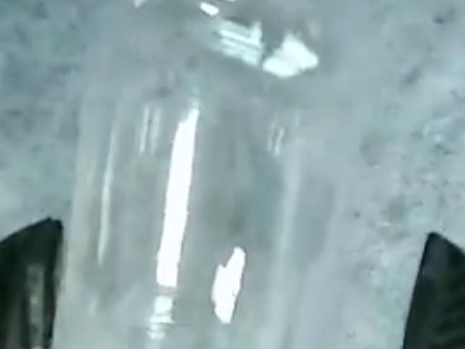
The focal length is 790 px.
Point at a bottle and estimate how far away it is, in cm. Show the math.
Position in the image: (224, 94)
Edges: (78, 160), (337, 196)
Size in the image = √((337 − 78)² + (196 − 160)²) = 261 px
True size ≈ 4.9 cm
Depth = focal length × true size ÷ size in the image = 790 × 4.9 ÷ 261 = 14.8 cm
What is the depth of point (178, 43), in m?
0.137
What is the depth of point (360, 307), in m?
0.158
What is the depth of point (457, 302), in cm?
10.5
